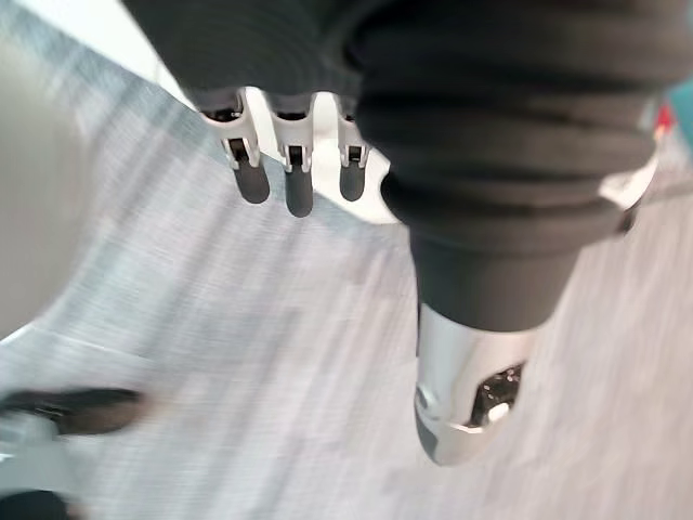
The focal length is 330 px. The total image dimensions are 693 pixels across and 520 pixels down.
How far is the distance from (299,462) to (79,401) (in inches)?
14.92

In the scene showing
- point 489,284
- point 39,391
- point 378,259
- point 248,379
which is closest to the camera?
point 489,284

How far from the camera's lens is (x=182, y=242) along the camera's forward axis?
1.741ft

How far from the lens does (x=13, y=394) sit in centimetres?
42.0

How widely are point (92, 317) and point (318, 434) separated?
441 mm

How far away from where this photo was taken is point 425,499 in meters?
0.823

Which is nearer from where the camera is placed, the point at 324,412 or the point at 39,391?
the point at 39,391

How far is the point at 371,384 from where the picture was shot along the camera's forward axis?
2.376 ft

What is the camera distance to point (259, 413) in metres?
0.593

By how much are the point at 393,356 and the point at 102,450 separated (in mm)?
539

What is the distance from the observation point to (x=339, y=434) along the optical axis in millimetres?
681

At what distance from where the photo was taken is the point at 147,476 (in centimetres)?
50.4

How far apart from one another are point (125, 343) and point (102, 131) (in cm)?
31.3

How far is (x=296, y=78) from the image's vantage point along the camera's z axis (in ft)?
0.236

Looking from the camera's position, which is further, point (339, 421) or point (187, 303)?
point (339, 421)

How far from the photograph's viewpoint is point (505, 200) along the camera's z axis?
5.4 cm

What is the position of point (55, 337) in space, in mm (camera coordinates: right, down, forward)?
(-407, 95, 446)

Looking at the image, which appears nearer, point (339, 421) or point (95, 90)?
point (95, 90)

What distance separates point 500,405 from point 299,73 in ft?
0.291

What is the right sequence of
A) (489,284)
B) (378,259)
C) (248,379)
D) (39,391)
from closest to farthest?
(489,284), (39,391), (248,379), (378,259)

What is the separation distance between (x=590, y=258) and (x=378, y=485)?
118.0 cm

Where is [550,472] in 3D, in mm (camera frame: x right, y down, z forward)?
(700, 734, 1172)

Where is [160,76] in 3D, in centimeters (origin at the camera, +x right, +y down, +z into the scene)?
(-26.5, -26.1, 45.0)
